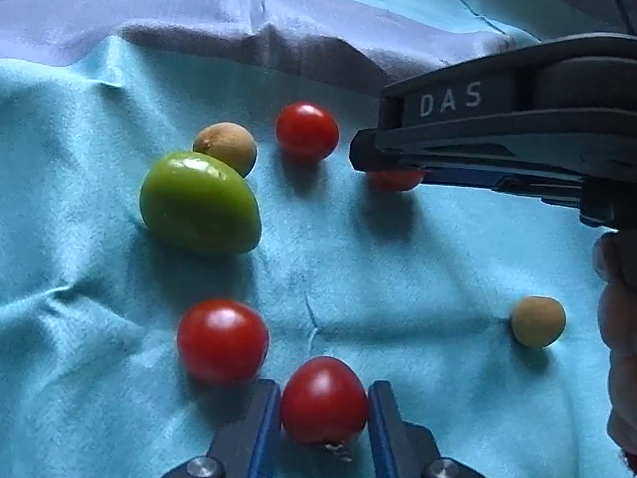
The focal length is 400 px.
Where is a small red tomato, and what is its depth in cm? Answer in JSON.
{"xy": [222, 338], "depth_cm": 11.0}
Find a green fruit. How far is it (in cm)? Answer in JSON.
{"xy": [193, 201], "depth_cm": 11.9}
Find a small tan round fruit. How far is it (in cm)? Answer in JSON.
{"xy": [229, 143], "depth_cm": 14.0}
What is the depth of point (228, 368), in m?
0.110
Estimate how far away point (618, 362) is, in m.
0.085
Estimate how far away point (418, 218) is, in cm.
18.6
